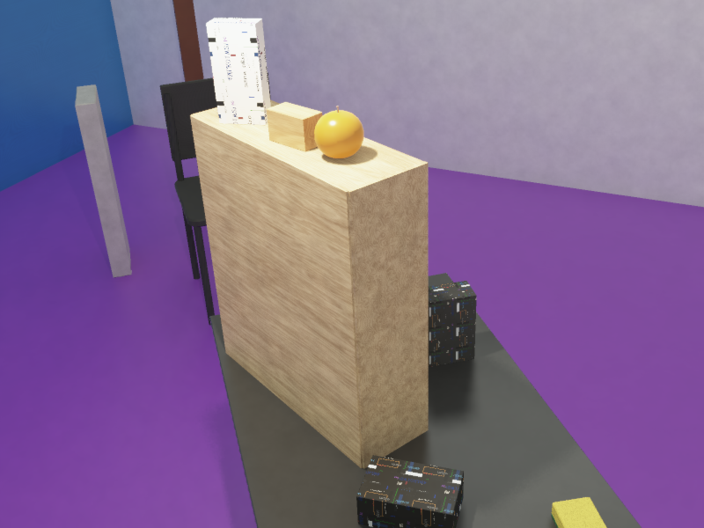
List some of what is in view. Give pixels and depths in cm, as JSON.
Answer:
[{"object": "block", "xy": [293, 126], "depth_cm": 132.3}, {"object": "box", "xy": [409, 495], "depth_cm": 130.7}]

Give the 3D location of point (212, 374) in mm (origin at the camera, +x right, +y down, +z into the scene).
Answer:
(-498, 394, 2898)

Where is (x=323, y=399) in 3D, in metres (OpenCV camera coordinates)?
(-0.052, 0.248, 1.480)

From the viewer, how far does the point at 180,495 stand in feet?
7.853

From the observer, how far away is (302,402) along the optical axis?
61.26 inches

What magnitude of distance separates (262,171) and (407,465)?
0.551 meters

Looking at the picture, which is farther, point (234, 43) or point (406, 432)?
point (406, 432)

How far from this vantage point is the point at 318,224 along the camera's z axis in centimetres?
128.1

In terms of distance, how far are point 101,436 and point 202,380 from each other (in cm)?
39.7

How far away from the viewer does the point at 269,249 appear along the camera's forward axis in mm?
1443

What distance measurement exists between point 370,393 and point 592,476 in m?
0.414

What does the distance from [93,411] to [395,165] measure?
6.159 feet

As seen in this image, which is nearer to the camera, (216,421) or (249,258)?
(249,258)

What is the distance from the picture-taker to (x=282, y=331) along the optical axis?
1516 millimetres

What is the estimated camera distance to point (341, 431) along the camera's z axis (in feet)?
4.814

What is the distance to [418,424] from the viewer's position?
150.7 cm

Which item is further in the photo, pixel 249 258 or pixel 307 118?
pixel 249 258

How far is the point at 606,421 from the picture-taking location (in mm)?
2588
